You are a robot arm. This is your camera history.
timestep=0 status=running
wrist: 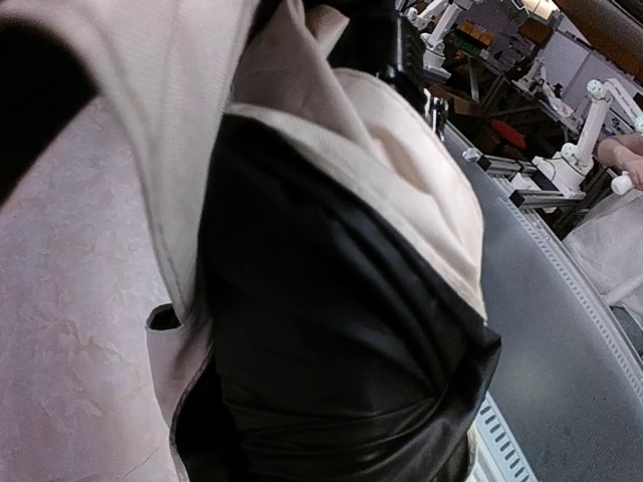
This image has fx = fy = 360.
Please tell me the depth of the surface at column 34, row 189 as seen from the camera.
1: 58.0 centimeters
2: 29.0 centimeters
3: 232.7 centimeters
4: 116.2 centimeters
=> 2
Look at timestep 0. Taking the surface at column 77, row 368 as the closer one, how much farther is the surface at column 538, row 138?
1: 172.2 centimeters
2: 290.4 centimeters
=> 2
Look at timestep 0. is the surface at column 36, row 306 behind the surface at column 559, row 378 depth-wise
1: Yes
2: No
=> 2
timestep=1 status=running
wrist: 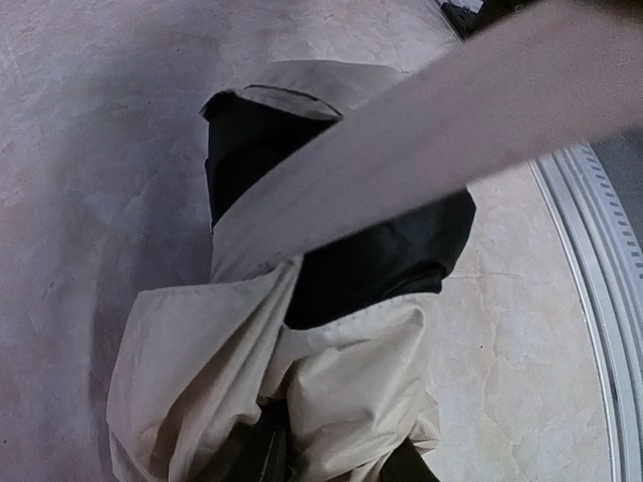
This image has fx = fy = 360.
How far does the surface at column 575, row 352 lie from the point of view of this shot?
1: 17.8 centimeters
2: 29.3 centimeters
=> 1
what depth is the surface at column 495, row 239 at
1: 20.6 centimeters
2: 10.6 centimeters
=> 1
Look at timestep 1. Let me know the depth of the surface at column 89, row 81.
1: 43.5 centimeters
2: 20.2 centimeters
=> 2
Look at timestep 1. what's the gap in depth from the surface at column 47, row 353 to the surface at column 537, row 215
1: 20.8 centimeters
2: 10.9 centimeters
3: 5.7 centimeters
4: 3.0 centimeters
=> 2
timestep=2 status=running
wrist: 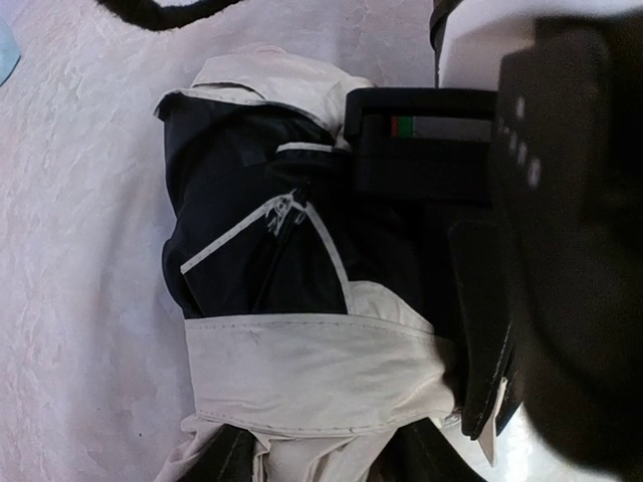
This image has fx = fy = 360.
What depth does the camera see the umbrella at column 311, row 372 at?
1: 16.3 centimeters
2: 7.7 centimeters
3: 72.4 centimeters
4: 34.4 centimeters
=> 2
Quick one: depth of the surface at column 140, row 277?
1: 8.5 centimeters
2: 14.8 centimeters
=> 2
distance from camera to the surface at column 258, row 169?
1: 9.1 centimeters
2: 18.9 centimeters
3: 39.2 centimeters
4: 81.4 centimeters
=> 1
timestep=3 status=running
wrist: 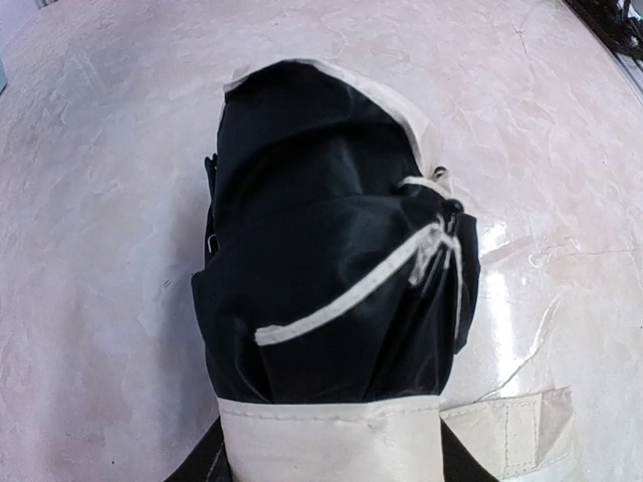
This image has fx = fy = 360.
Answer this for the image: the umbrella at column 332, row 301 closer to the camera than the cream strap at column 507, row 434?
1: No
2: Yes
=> 2
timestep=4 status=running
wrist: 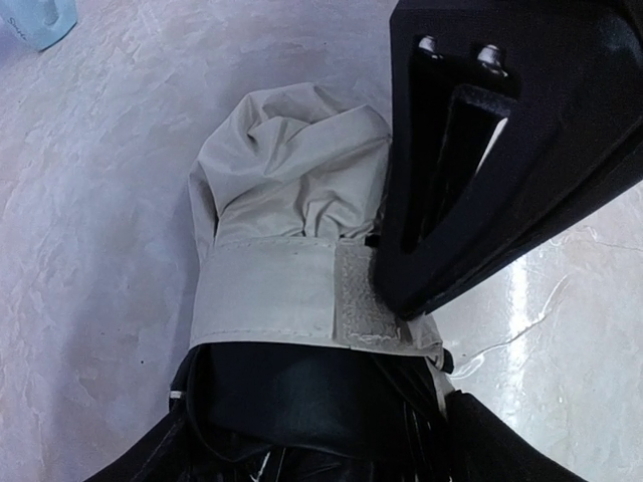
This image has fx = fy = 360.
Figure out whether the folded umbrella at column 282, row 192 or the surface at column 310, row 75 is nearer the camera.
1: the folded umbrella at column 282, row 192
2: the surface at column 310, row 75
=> 1
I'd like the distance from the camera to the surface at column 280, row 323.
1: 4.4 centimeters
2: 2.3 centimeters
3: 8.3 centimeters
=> 3
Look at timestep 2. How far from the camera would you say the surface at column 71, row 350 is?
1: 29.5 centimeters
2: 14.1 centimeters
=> 2
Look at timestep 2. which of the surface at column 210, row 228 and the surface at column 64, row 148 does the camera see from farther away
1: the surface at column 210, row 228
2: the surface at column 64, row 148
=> 2
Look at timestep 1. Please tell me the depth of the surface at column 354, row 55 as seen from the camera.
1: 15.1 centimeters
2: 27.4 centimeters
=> 2
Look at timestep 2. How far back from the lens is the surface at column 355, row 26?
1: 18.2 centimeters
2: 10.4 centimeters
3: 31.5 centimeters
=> 1
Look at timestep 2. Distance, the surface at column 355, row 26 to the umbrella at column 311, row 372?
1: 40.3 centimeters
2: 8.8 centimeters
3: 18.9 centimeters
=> 3
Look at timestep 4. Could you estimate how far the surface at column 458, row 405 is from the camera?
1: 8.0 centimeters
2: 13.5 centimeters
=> 1
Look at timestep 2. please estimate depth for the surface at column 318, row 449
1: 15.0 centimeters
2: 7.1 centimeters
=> 2
